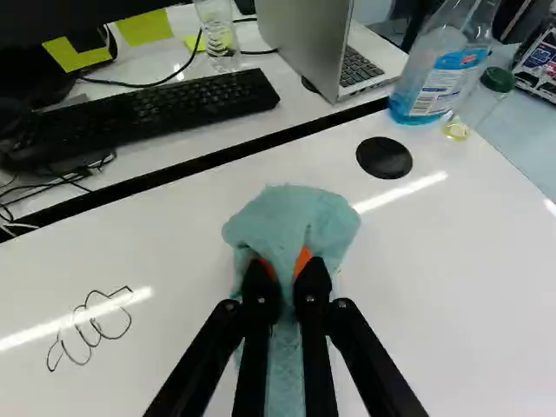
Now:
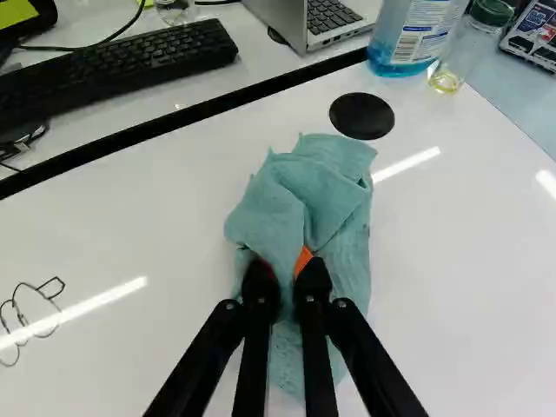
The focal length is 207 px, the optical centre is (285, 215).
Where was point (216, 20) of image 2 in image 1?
[259, 69]
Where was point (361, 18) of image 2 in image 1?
[383, 72]
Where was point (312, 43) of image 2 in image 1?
[342, 94]
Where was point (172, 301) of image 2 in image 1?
hidden
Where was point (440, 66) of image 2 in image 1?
[453, 117]
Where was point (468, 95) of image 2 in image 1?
[476, 142]
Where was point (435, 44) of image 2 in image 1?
[449, 101]
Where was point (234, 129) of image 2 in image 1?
[275, 165]
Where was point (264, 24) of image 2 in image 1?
[298, 73]
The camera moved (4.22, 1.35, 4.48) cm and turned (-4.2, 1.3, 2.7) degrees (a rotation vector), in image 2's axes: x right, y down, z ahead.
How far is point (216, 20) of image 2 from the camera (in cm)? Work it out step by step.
In image 1: (259, 69)
Lens distortion: small
Without the rotation = (259, 69) rotated by (4.2, -1.3, -2.7) degrees = (245, 46)
Shift in x = 245 - 216 = 29 px
Pixels from centre = 245 - 285 = -40 px
Depth = (focal length × move right - pixels from centre × move ahead) / shift = (207 × 4.22 - (-40) × 4.48) / 29 = (873.54 - (-179.2)) / 29 = 1052.74 / 29 = 36.3 cm
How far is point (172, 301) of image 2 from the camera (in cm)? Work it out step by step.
In image 1: hidden, so can't triangulate
Estimated depth ≈ 20.1 cm
